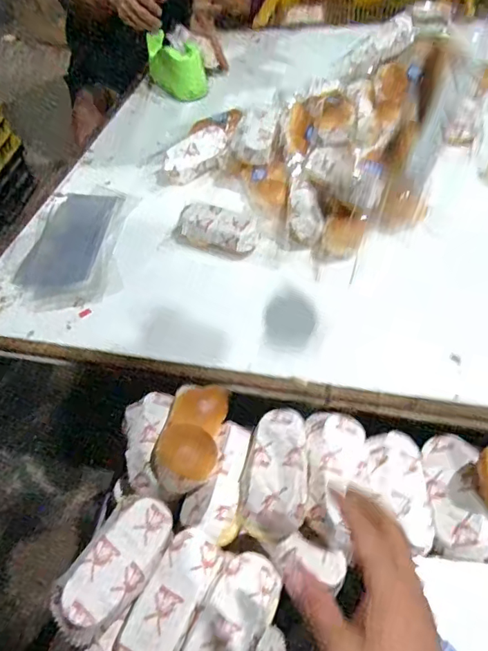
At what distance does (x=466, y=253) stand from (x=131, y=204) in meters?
0.586

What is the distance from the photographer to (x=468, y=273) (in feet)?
2.496

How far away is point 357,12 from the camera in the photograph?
5.516 feet

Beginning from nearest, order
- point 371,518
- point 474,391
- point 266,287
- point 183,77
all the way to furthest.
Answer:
point 371,518 → point 474,391 → point 266,287 → point 183,77

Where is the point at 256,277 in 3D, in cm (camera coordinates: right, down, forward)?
(1.9, -7.6, 79.9)

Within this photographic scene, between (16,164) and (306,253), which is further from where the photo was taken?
(16,164)

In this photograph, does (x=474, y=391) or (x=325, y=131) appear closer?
(x=474, y=391)

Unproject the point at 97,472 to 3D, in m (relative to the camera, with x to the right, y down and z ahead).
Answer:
(-0.264, 0.264, 0.913)

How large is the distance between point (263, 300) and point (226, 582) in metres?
0.396

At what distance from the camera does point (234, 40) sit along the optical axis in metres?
1.337

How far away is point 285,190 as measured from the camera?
0.843 meters

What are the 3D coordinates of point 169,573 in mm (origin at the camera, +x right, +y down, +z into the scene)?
(-75, 251, 513)

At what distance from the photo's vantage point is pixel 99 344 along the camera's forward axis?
29.65 inches

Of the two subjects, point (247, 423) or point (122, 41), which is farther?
point (122, 41)

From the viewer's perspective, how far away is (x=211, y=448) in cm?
58.5

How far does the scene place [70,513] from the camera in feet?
2.890

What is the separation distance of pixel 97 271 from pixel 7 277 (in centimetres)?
15.5

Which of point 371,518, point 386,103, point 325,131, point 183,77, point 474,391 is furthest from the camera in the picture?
point 183,77

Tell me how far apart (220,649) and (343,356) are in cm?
36.7

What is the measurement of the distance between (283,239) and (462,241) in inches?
11.06

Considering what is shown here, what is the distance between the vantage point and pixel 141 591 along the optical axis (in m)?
0.502

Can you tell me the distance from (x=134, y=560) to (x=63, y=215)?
2.149 ft

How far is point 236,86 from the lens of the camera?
1.276m
